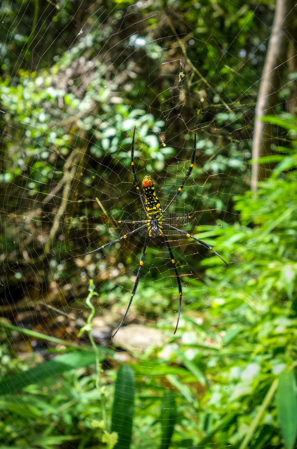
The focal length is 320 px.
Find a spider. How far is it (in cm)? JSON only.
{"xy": [155, 226], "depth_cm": 23.2}
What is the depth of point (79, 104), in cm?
32.2
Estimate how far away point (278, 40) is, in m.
0.262
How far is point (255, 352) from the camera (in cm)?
18.7
